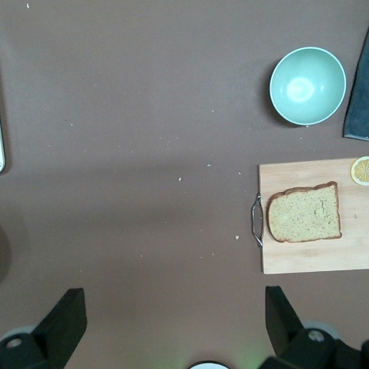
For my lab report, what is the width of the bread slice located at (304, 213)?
About 14.1 cm, judging by the image.
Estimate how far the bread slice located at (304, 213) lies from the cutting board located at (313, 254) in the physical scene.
Just about 9.2 cm.
